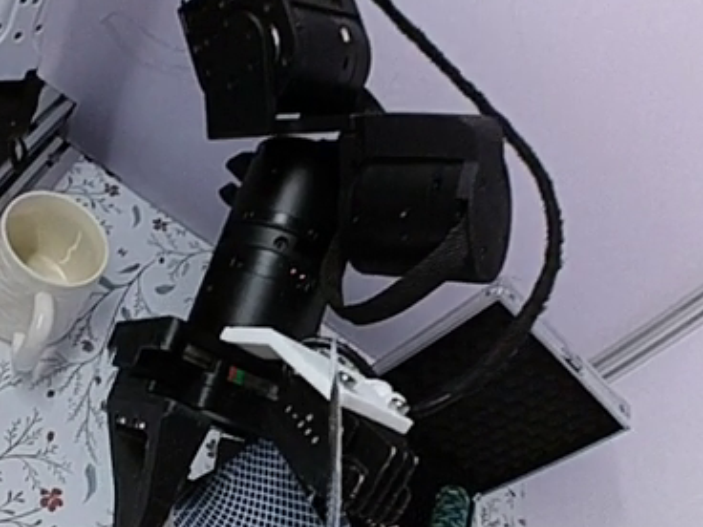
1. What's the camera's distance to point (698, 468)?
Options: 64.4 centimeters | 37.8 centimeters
64.4 centimeters
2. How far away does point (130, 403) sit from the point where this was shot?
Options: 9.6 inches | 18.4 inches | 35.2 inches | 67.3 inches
9.6 inches
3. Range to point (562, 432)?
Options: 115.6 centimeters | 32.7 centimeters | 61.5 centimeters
61.5 centimeters
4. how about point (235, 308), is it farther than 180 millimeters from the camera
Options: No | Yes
Yes
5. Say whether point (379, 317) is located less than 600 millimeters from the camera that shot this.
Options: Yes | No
Yes
